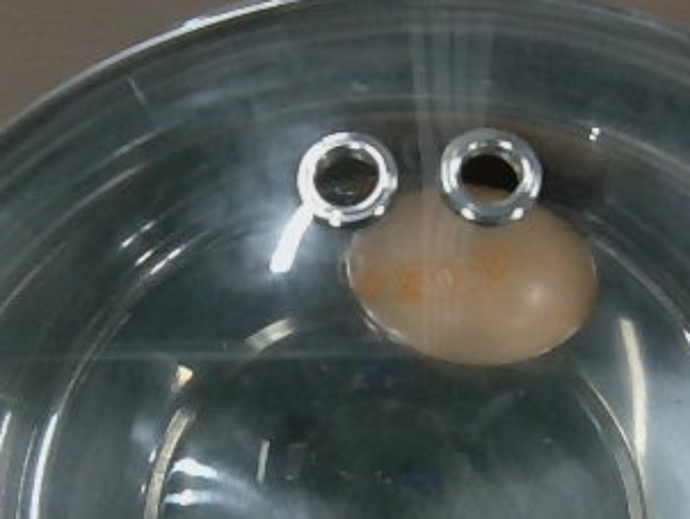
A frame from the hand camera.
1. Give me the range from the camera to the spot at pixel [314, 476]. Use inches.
about 11.1 in
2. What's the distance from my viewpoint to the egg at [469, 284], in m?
about 0.253 m
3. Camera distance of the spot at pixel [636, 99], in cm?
about 21.7 cm
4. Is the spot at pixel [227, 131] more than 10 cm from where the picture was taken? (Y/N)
Y
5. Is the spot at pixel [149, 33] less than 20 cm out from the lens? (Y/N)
N
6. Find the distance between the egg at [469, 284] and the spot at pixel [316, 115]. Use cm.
about 5.7 cm
